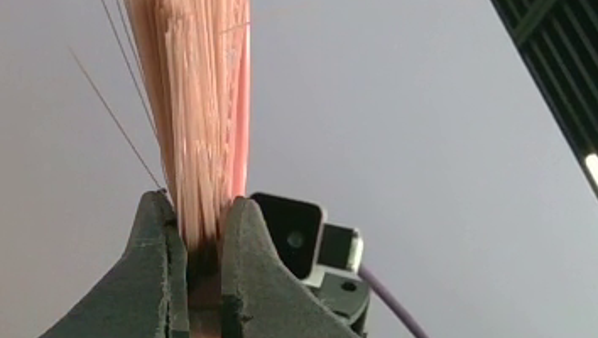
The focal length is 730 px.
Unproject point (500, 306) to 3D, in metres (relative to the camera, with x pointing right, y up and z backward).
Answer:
(0.224, -0.153, -0.866)

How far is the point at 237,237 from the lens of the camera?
118mm

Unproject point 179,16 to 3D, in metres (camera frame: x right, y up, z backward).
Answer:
(-0.020, 0.026, -0.121)

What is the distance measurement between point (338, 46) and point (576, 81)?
2.583 metres

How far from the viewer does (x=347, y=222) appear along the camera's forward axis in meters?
0.874

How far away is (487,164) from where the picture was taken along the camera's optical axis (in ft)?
2.917

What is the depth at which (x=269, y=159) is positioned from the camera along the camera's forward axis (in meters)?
0.889

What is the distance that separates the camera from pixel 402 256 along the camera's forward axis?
0.873m

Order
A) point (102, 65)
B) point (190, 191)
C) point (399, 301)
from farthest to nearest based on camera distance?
point (102, 65) > point (399, 301) > point (190, 191)

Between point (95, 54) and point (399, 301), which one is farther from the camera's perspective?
point (95, 54)

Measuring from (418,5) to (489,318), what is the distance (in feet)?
1.243

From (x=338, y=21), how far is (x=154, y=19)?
0.812m

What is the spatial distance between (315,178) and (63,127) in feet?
1.083

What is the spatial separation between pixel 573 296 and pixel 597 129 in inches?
100.06

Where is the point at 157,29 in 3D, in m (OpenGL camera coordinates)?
(-0.024, 0.024, -0.121)

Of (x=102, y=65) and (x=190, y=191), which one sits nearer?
(x=190, y=191)

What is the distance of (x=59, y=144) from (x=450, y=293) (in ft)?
1.672

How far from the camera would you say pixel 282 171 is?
2.907ft

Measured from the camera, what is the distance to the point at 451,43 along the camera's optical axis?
0.911 meters

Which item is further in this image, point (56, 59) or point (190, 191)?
point (56, 59)

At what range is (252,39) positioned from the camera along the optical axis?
0.908m

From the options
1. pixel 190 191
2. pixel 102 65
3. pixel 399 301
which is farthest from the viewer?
pixel 102 65

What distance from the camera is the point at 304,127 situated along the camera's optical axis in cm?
89.5
